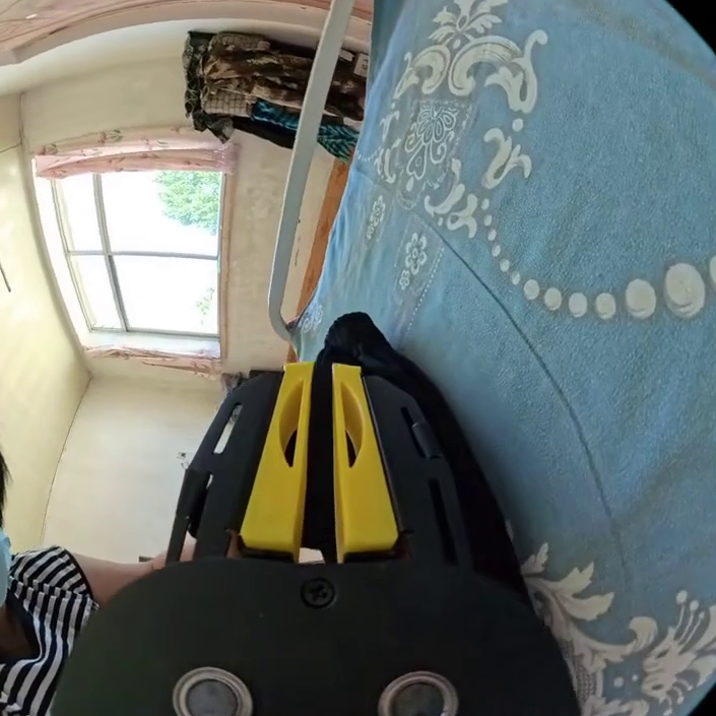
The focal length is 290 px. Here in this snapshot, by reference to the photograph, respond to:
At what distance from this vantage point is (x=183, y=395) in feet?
9.036

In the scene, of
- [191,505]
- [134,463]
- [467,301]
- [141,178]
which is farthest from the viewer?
[134,463]

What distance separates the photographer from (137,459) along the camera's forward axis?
2.120 m

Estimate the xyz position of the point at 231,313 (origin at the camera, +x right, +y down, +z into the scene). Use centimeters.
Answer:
(-111.6, -41.0, 233.8)

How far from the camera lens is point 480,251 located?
0.131m

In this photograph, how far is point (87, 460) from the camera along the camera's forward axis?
1848 millimetres

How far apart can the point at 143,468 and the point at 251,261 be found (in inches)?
86.54

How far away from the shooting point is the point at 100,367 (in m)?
2.328

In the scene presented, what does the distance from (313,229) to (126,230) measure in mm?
1551

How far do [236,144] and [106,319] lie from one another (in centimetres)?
228.7

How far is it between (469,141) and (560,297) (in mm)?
108

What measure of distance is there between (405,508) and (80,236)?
3.012 meters

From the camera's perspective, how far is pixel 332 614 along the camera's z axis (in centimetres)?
3.8

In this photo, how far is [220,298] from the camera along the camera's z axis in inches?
87.12

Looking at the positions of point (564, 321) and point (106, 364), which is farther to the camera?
point (106, 364)

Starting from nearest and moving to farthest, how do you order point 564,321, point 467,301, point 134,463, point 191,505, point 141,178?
1. point 191,505
2. point 564,321
3. point 467,301
4. point 141,178
5. point 134,463

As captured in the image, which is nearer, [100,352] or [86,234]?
[86,234]

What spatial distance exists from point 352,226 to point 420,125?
0.140 metres

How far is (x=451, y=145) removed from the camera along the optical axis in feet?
0.481

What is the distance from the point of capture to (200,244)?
1.945 metres

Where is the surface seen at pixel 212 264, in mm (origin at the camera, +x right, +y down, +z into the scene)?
(-1190, -800, 2105)

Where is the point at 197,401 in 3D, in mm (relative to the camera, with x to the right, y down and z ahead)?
(-1762, 471, 2780)

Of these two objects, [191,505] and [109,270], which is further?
[109,270]
